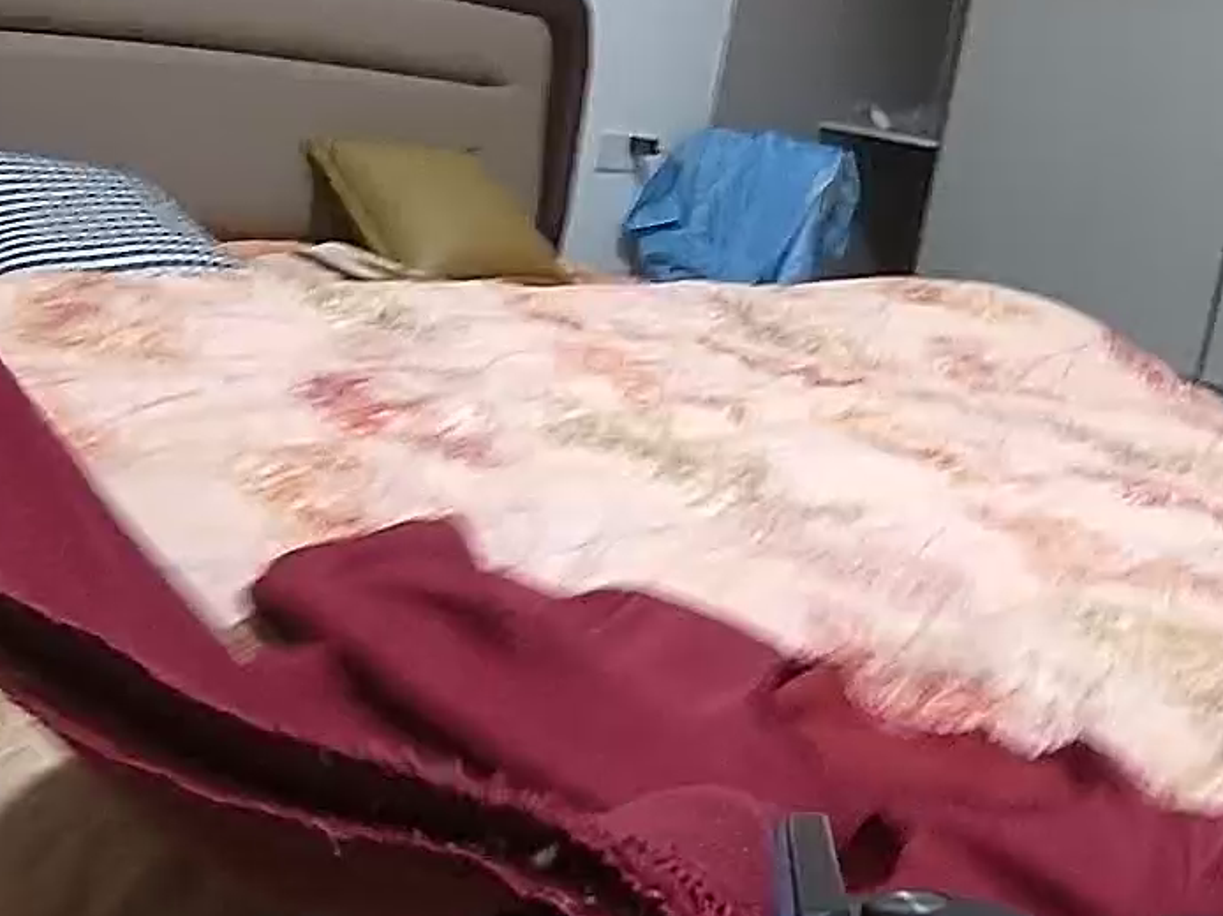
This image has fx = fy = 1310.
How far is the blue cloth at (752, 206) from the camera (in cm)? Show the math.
Actual size ≈ 54.2 cm
Edges: (634, 202), (854, 211)
Size in pixels = √((854 - 634)² + (211 - 202)²) = 220 px
Depth = focal length · actual size / size in pixels = 1310 · 54.2 / 220 = 322.7 cm
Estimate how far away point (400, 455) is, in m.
0.890
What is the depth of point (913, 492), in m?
1.084
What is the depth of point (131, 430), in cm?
83.3
